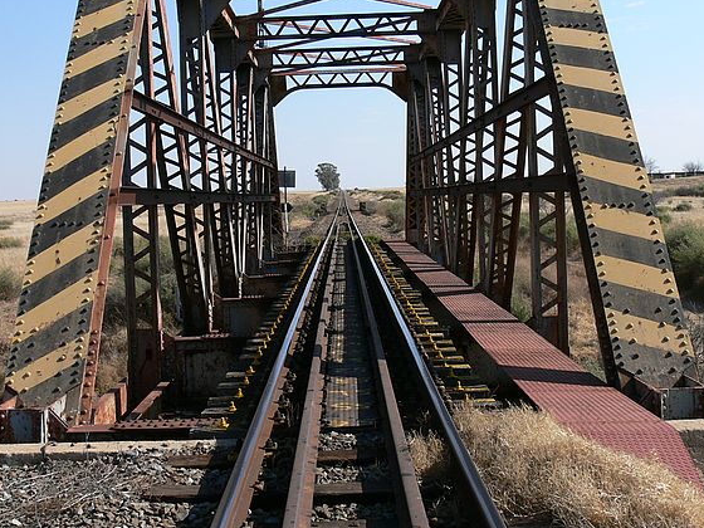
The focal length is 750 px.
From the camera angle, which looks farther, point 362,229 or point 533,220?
point 362,229

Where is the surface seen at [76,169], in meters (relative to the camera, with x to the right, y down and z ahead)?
(-2.58, -0.89, 6.91)

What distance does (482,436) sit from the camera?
15.3 feet

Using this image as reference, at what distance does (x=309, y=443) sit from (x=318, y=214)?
62.9m

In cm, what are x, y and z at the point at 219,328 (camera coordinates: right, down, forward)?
(-215, 105, 1207)

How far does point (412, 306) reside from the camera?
1111cm

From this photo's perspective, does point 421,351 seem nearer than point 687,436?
No

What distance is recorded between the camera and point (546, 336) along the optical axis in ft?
28.7

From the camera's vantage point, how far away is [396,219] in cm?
4873

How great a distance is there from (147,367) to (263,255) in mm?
12805

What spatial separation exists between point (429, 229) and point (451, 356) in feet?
37.6

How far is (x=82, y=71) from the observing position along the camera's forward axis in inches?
295

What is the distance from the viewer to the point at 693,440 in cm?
475

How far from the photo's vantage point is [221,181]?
12717 mm

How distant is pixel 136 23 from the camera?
308 inches

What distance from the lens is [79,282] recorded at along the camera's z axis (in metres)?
6.30

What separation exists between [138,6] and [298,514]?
619cm

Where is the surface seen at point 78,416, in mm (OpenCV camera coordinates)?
(-2113, 1180, 5718)

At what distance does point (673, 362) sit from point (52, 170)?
5.66 metres

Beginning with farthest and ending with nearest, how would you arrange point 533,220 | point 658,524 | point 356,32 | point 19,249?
point 19,249 → point 356,32 → point 533,220 → point 658,524

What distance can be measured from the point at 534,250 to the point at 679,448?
4538mm

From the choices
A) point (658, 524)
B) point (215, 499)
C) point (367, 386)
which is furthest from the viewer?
point (367, 386)

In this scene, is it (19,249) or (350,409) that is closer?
(350,409)
